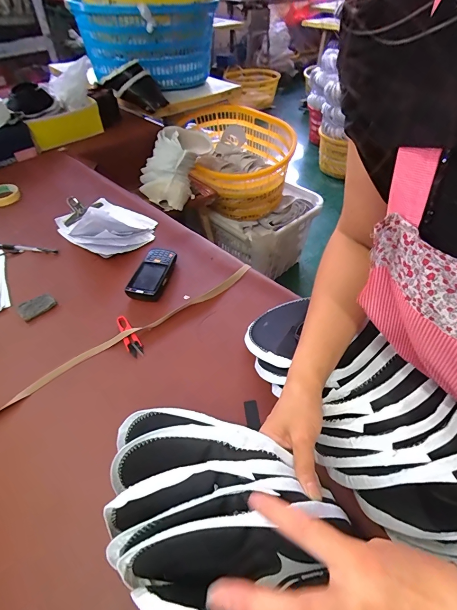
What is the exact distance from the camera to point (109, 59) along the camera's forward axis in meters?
1.25

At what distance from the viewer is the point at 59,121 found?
114.0cm

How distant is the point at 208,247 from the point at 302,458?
54.1 centimetres

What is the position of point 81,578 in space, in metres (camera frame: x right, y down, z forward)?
(-0.184, 0.342, 0.415)

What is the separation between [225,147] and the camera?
153.6cm

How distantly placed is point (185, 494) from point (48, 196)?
910mm

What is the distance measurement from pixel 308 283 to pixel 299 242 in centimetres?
21.5

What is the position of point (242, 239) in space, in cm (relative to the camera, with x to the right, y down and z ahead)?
(6.0, -29.3, 148.5)

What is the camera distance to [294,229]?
145.1cm

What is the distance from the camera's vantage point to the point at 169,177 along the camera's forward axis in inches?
45.63

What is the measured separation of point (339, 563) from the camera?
22.7 cm

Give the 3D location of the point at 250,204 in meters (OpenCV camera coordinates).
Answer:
(0.090, -0.420, 1.385)

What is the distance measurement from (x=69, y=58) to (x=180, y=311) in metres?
2.15

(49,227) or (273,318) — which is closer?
(273,318)

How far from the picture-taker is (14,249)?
0.80m

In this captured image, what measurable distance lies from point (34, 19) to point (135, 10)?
102.7 centimetres

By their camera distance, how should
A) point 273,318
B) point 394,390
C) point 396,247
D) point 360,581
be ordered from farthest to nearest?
point 273,318 → point 394,390 → point 396,247 → point 360,581

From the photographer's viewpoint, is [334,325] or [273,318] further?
[273,318]

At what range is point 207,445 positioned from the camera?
1.177ft

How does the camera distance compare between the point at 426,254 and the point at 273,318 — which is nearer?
the point at 426,254

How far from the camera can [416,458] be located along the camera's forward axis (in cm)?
35.3

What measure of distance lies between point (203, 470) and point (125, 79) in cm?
136.7

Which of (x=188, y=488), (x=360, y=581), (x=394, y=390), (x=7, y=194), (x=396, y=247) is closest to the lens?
(x=360, y=581)
